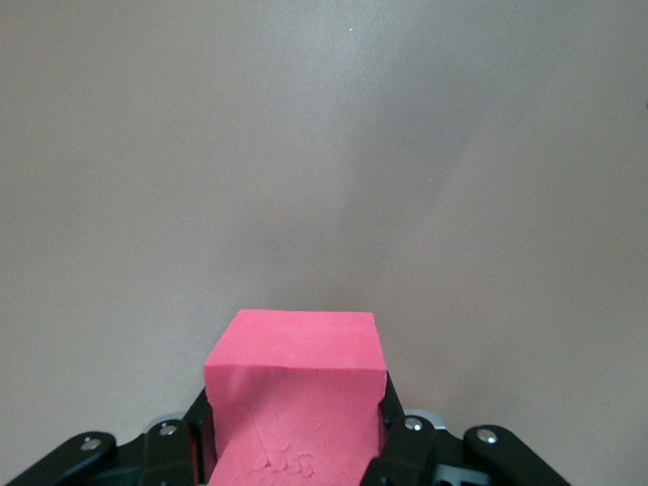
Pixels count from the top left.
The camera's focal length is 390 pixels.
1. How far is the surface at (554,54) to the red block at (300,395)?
~32.4 cm
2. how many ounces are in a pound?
16 ounces
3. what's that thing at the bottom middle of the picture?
it's a pink block with a creased, wrinkled front face.
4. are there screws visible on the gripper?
yes, several silver ones
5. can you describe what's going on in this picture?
a black gripper at the bottom of the frame is holding a bright pink block between its fingers. behind it is a plain greyish surface with some soft shadows and nothing else on it.
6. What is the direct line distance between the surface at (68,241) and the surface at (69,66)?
~13.9 cm
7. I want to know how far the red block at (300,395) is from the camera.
~12.5 cm
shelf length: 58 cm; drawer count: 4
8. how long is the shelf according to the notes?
the shelf is 58 cm long.
